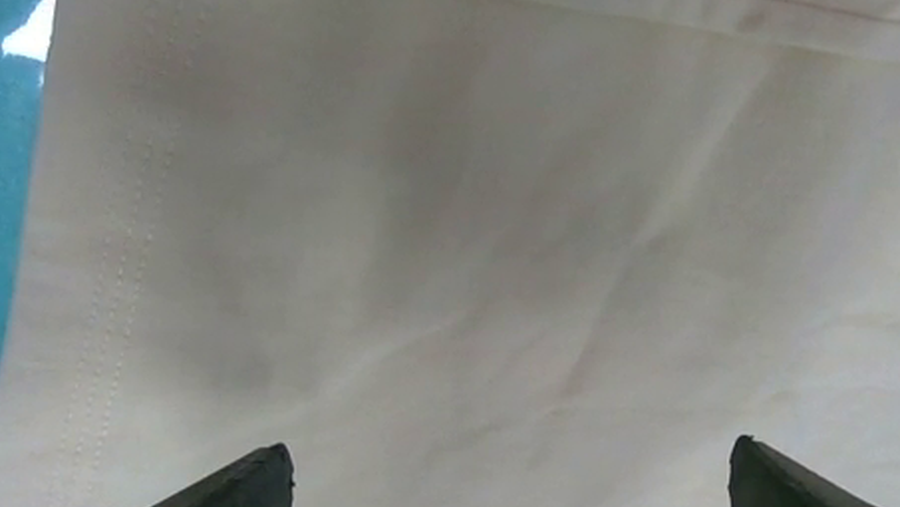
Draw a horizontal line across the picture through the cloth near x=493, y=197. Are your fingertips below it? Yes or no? yes
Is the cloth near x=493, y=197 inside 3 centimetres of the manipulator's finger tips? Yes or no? no
